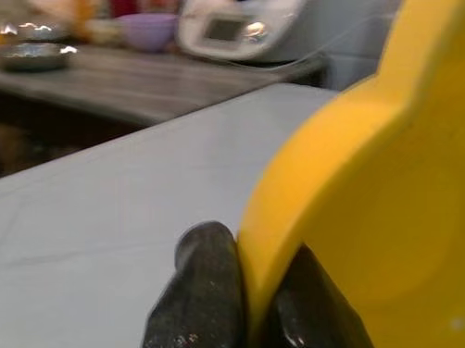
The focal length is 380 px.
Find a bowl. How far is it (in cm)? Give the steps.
Pixel: (149, 32)
Endpoints: (123, 32), (173, 32)
Span in pixels = 173 − 123 = 50 px
Actual span ≈ 11.9 cm
Distance from the camera = focal length × actual span ÷ span in pixels = 380 × 11.9 ÷ 50 = 90.4 cm
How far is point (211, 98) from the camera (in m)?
0.51
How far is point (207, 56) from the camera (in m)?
0.80
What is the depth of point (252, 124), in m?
0.42
